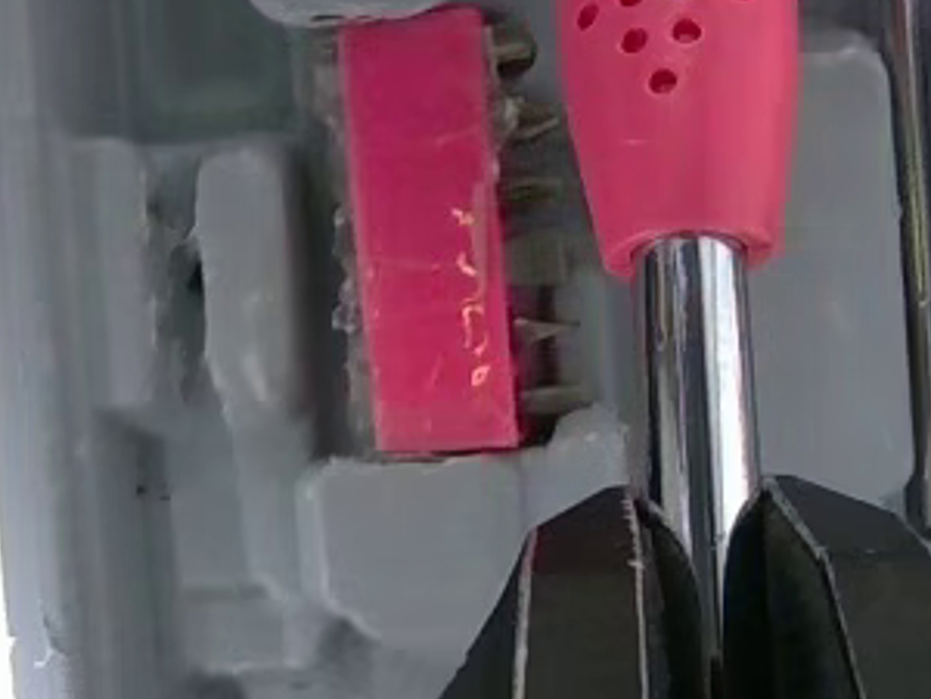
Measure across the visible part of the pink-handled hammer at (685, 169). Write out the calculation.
Real size ≈ 1.8 cm
Edges: (581, 169), (786, 169)
Size in the image = 786 − 581 = 205 px
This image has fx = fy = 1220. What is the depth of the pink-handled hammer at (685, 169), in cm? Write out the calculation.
Depth = focal length × real size / size in the image = 1220 × 1.8 / 205 = 10.7 cm
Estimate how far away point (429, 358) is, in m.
0.131
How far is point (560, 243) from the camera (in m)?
0.135
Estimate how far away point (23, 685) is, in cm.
13.4
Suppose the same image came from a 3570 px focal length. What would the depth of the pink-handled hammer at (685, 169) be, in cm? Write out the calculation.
Depth = focal length × real size / size in the image = 3570 × 1.8 / 205 = 31.3 cm
